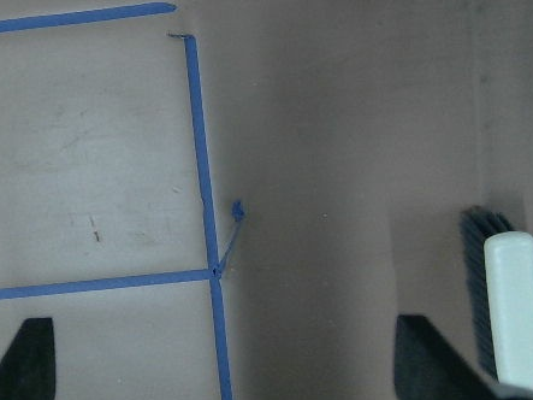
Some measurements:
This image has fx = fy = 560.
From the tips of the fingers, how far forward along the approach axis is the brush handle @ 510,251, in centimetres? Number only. 26.9
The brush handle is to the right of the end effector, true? yes
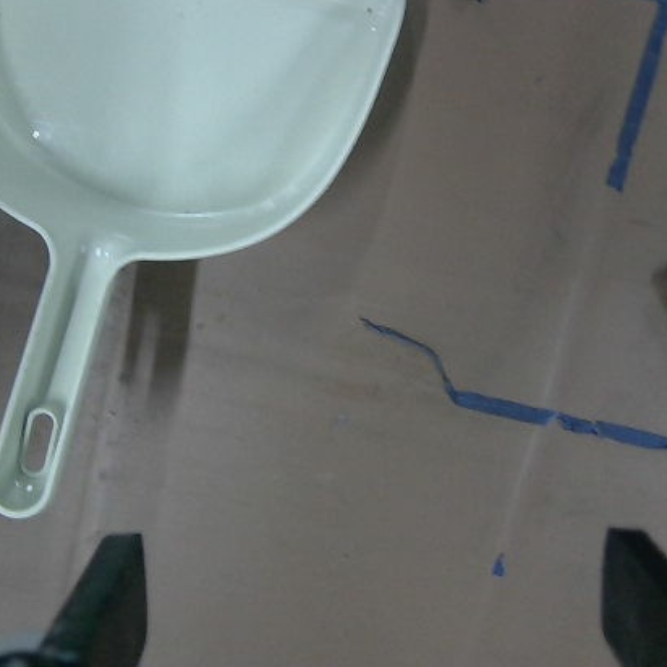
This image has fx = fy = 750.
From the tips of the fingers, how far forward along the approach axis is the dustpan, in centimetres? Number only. 25.8
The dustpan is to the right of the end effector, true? no
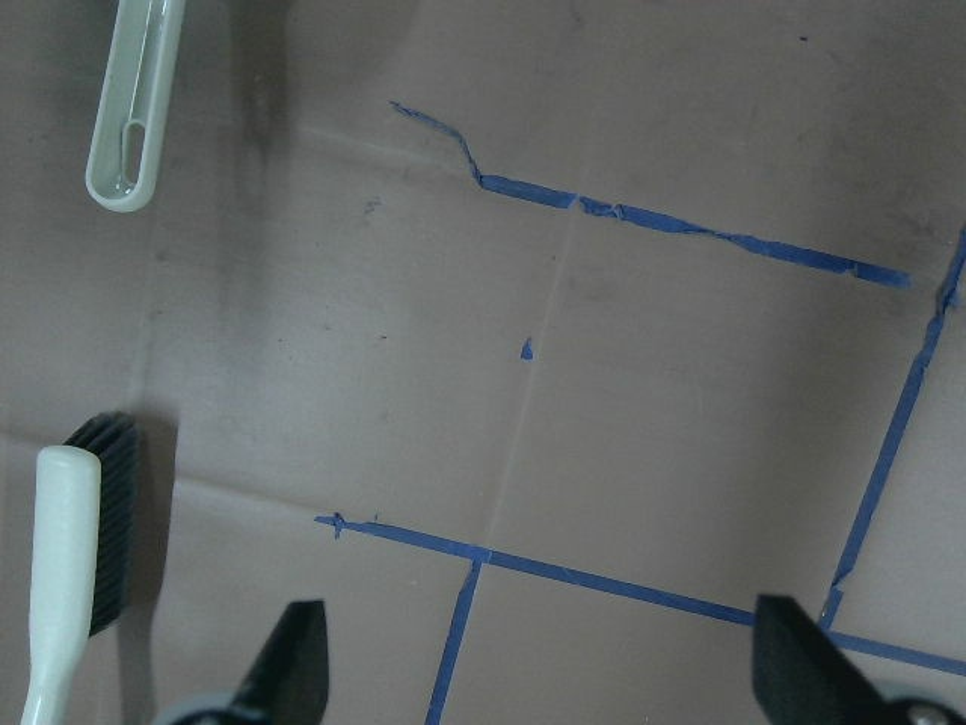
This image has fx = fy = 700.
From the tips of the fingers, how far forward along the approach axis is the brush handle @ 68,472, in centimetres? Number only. 25.7
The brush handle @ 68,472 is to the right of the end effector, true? no
